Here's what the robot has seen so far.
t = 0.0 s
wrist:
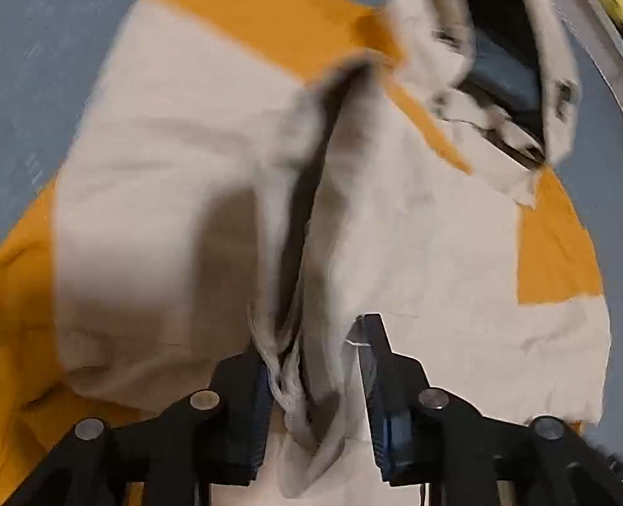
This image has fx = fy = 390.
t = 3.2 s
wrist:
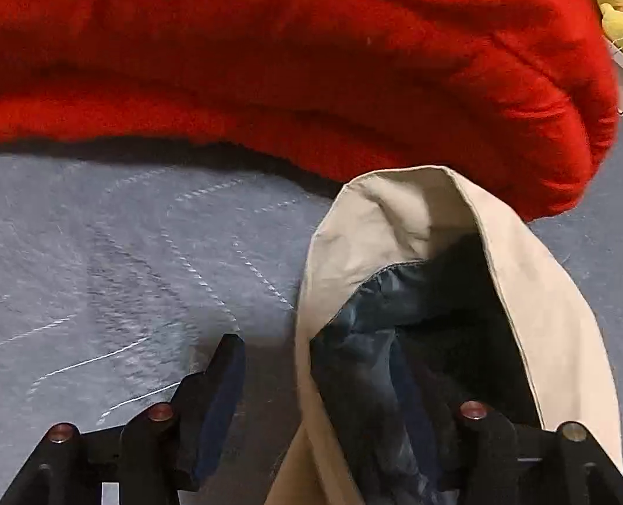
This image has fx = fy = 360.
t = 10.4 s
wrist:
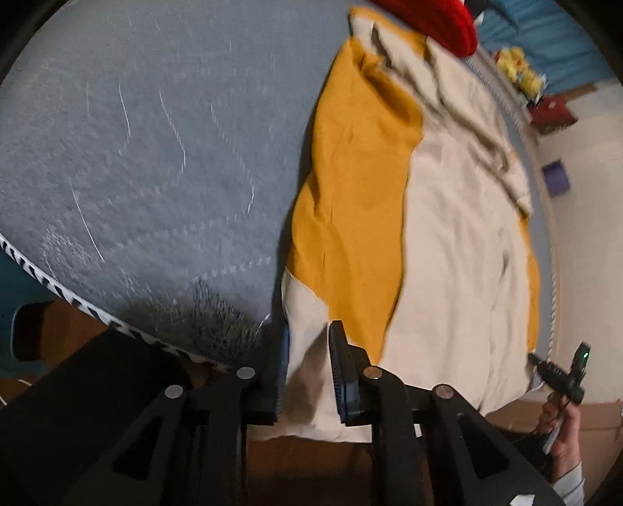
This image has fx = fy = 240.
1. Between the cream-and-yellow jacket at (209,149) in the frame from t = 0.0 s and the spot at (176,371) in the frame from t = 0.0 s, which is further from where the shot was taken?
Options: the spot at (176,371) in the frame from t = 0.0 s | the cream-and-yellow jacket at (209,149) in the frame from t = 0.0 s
the cream-and-yellow jacket at (209,149) in the frame from t = 0.0 s
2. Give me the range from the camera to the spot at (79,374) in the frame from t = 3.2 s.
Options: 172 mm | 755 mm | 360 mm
172 mm
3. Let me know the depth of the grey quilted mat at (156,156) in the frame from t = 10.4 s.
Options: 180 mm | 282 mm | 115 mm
115 mm
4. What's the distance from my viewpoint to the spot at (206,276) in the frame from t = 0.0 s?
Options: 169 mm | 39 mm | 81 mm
169 mm
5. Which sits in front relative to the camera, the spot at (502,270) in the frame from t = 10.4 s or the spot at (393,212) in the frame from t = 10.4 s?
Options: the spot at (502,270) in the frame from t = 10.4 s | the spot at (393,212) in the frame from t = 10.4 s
the spot at (393,212) in the frame from t = 10.4 s
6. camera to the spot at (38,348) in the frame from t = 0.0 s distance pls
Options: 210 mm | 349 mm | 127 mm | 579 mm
127 mm
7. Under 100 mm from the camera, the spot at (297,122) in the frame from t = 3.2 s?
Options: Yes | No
No
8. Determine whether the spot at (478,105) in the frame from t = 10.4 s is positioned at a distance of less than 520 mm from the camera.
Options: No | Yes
Yes
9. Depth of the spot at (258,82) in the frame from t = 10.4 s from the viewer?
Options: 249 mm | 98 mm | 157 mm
157 mm
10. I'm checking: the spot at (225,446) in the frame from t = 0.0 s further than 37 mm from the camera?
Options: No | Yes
Yes
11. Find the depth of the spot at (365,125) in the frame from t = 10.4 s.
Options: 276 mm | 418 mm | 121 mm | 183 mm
183 mm
